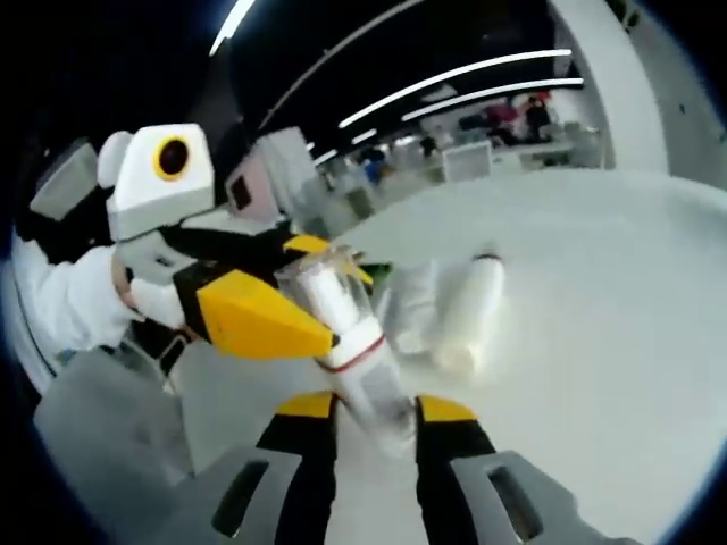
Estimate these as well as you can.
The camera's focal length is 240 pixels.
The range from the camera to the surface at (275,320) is 6.7 centimetres.
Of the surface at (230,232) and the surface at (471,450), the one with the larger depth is the surface at (230,232).
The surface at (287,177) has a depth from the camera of 384.2 centimetres.
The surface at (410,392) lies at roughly 17.5 centimetres from the camera.
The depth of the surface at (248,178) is 67.8 centimetres.
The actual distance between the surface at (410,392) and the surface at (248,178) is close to 81.6 centimetres.
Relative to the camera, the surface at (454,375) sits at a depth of 17.3 centimetres.
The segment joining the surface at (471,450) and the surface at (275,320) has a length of 7.5 centimetres.
